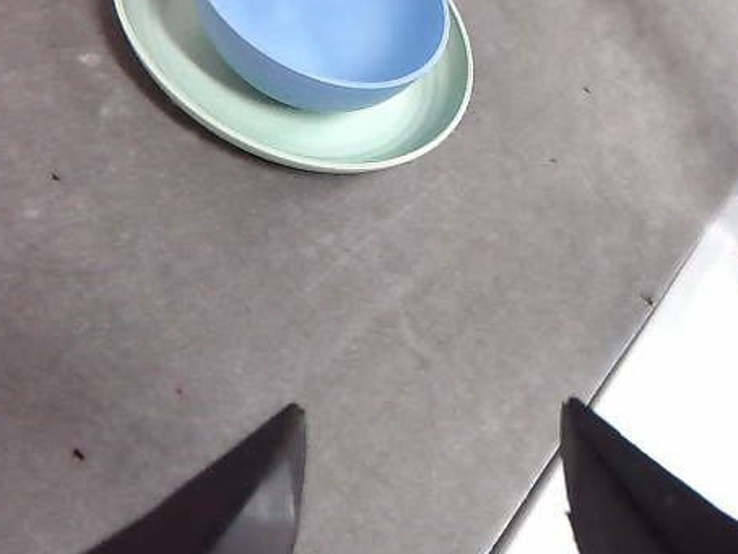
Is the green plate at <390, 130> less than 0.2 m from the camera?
no
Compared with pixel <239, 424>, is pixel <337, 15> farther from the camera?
yes
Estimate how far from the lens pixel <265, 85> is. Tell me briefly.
Maybe 0.369 m.
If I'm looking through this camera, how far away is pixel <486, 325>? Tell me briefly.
0.390 m from the camera.
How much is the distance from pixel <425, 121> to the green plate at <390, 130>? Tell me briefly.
Just about 0.022 m.
